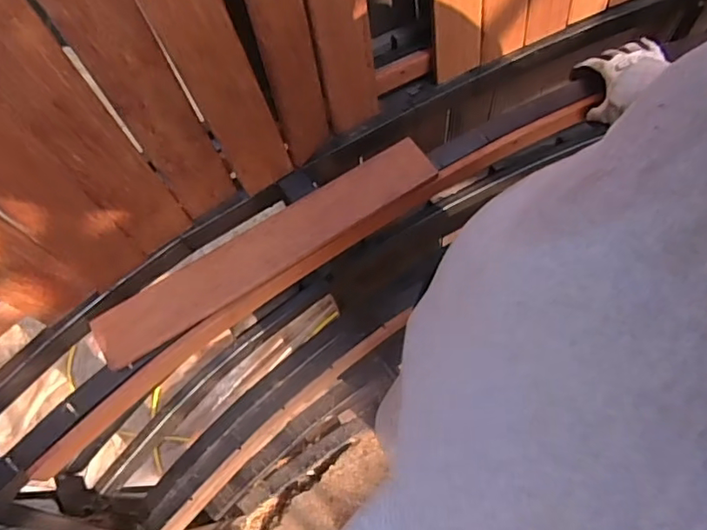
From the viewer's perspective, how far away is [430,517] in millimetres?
243

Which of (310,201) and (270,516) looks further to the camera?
(270,516)

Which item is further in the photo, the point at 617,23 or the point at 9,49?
the point at 617,23

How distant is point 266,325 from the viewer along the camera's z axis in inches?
33.86

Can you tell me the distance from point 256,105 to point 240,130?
35 mm

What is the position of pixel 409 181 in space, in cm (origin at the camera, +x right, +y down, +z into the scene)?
(6.6, -9.9, 65.9)

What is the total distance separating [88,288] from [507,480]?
0.55 meters

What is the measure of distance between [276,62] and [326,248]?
209 mm

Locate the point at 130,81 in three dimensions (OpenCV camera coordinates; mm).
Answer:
(-201, -166, 509)

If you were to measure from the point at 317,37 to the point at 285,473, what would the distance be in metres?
1.00

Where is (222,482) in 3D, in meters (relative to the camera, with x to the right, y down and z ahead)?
(-0.188, 0.313, 0.808)

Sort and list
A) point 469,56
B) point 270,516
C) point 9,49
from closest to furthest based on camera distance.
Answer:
point 9,49 → point 469,56 → point 270,516

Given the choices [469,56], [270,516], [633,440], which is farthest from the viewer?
[270,516]

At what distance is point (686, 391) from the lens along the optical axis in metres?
0.17

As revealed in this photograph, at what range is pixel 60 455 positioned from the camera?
1.890 ft

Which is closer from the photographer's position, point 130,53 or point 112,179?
point 130,53

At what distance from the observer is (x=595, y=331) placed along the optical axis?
0.20 metres

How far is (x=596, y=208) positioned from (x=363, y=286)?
742mm

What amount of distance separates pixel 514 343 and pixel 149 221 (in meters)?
0.50

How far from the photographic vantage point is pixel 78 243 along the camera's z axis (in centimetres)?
58.2

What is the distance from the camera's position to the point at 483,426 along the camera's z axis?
0.23 meters

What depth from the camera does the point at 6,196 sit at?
1.642ft

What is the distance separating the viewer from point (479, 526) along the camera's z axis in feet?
0.69
